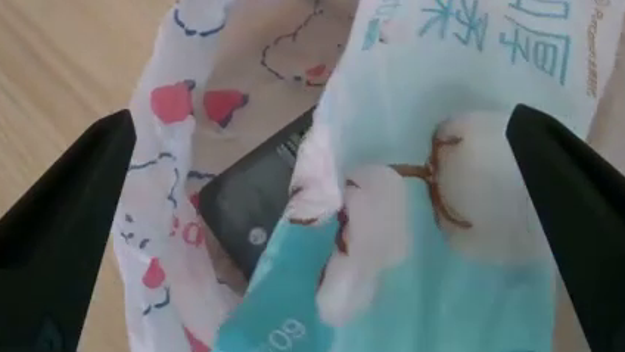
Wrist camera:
measured depth of point column 182, row 140 (m) ... 0.202
point column 49, row 214 observed depth (m) ... 0.085
greater camera distance (point column 246, row 77, point column 40, row 86) ... point column 40, row 86
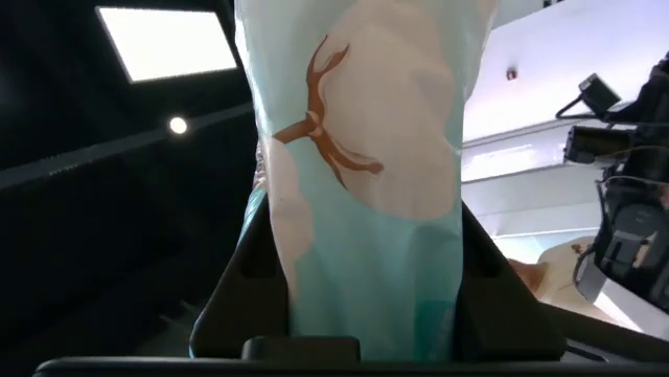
measured depth of point column 630, row 224 (m) ... 0.404
point column 659, row 317 observed depth (m) ... 0.421
greater camera distance (point column 617, row 295, point column 656, row 206) ... point column 617, row 295
